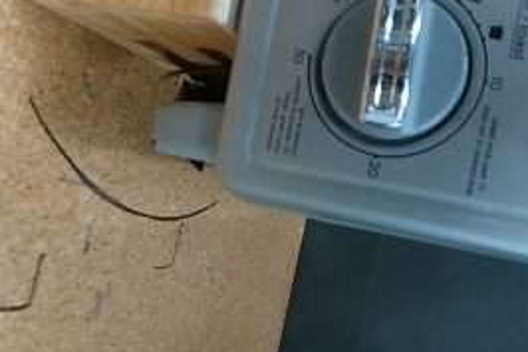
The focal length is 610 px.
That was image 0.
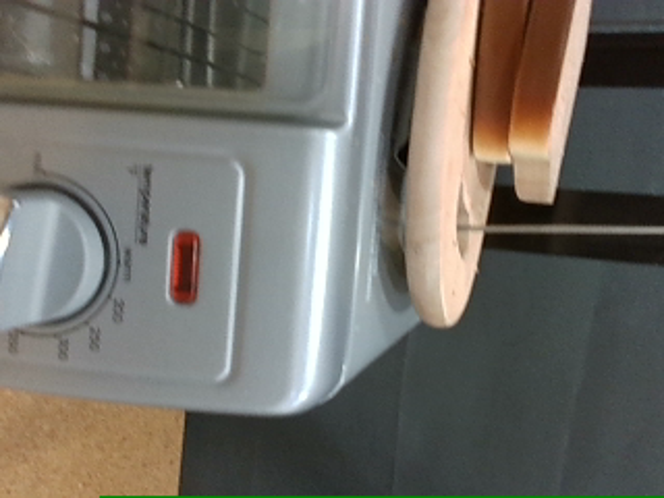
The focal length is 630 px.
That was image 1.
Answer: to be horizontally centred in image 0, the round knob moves left.
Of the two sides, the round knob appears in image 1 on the left.
